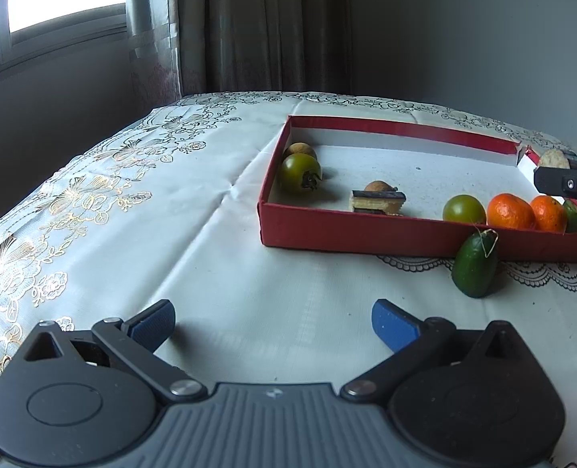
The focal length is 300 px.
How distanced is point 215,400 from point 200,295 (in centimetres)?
11.7

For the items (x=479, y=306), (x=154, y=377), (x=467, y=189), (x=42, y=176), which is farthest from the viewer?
(x=42, y=176)

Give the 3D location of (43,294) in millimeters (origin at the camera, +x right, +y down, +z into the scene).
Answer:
(-171, 44, 154)

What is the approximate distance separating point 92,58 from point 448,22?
1.20 metres

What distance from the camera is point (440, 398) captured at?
4.9 centimetres

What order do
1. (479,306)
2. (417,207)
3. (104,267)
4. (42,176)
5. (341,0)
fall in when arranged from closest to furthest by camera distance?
(479,306) → (104,267) → (417,207) → (42,176) → (341,0)

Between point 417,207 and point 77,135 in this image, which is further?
point 77,135

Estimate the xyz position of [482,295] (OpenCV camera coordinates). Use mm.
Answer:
(126, 40, 160)

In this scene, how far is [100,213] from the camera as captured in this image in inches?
9.18

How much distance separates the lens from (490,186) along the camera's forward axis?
0.27 metres

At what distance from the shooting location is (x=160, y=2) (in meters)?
0.50

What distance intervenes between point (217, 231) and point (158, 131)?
286mm

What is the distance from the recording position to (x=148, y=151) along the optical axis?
34.1cm

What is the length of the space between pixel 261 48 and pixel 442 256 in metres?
0.81

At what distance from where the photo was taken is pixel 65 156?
0.59 metres

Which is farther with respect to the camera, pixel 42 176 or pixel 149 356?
pixel 42 176

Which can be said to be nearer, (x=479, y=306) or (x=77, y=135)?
(x=479, y=306)

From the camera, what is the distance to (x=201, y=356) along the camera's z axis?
0.13 m

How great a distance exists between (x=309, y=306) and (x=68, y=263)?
18.0 cm

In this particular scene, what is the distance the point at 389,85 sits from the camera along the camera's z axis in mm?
1100

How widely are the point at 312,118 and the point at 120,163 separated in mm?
236

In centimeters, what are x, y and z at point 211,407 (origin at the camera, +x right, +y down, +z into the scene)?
(-1.5, 3.5, 5.2)

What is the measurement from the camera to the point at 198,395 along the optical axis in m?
0.06
